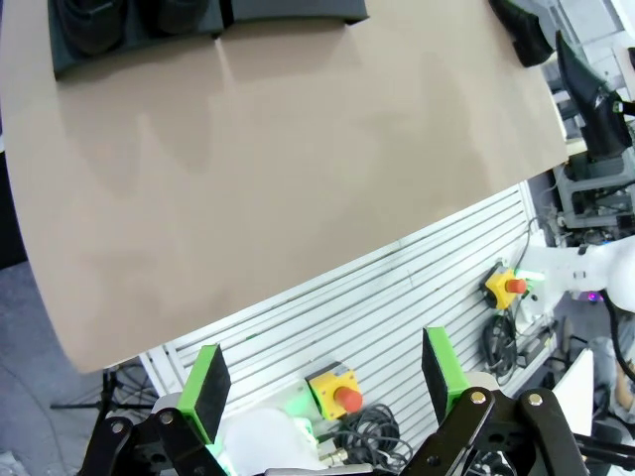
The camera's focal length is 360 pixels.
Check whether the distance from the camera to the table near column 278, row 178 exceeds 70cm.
no
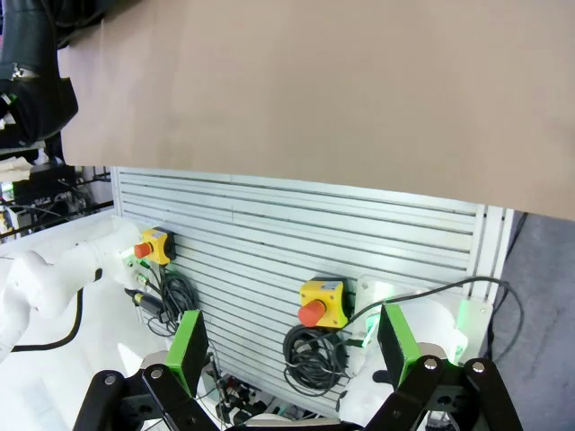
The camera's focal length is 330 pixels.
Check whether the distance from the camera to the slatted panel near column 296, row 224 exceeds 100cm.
no
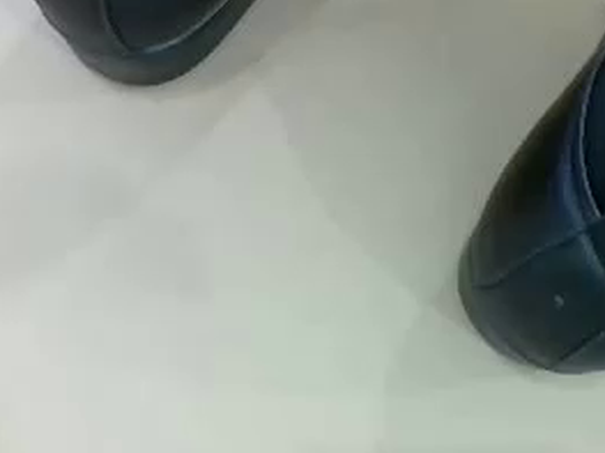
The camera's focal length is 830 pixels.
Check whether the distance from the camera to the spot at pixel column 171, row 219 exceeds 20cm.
yes
